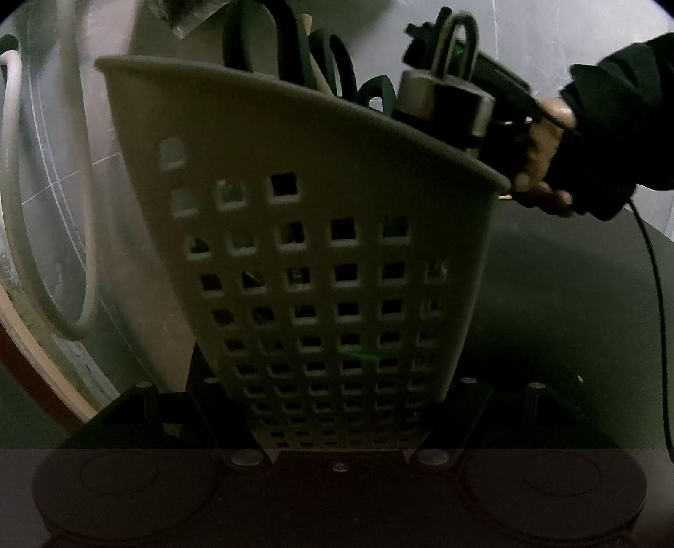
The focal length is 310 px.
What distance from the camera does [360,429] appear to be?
90mm

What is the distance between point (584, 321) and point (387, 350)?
315 mm

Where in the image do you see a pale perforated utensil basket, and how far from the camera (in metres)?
(316, 253), 0.058 metres

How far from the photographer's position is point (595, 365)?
0.215 m

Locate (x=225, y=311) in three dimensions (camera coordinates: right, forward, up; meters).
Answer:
(-0.026, 0.068, -0.007)

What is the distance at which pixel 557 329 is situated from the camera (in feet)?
0.845

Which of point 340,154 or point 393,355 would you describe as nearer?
point 340,154

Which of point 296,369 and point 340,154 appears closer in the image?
point 340,154

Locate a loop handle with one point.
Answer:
(442, 101)

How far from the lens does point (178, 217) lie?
0.053 meters

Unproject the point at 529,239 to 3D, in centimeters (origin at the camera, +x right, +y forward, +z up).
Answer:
(27.3, 39.6, 6.0)

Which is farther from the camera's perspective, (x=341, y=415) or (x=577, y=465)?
(x=341, y=415)

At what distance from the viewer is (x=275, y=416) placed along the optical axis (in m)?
0.085

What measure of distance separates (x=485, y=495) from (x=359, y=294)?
4.7cm

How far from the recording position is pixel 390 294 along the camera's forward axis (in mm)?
63

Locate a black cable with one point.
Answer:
(660, 295)

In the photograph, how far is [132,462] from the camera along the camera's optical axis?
4.6cm

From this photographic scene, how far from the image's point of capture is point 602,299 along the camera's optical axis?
0.283m

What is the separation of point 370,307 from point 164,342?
1.729ft

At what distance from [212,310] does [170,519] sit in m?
0.044
